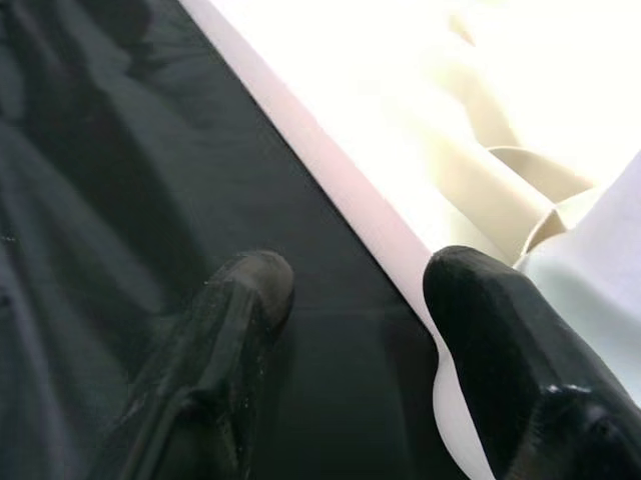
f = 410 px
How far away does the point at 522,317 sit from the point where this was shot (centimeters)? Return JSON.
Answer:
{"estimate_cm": 6.4}
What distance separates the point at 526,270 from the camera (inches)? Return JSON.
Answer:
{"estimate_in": 3.6}
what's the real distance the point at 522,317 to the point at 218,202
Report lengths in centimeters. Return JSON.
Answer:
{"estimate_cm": 15.4}
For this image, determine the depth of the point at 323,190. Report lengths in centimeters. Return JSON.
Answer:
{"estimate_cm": 19.8}
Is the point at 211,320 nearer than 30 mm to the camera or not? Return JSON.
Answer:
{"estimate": false}
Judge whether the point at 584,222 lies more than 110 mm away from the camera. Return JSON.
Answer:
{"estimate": false}
